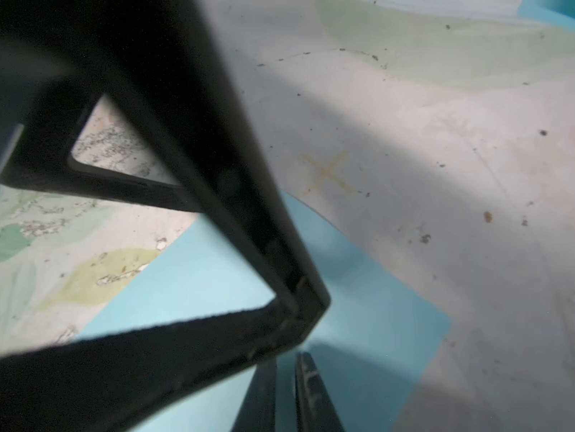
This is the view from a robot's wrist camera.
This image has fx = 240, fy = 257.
Q1. How far into the scene is the spot at column 499, row 199, counting from the camera?
A1. 115 millimeters.

Q2. i need the depth for the spot at column 222, row 292
A2. 110 millimeters.

Q3. Guess how far the spot at column 77, row 224 is from the lens.
A3. 131 millimeters.

Q4. How far off is the spot at column 539, row 32 from whoever took this picture?
A4. 148 millimeters.

Q5. From this vantage point, how far off is the spot at column 367, row 50?
A5. 156 millimeters.

Q6. What distance separates the spot at column 265, row 367 from the camera?
A6. 82 millimeters.

Q7. How far does the spot at column 367, row 50 sit from the spot at column 265, row 367?
A7. 172 millimeters.

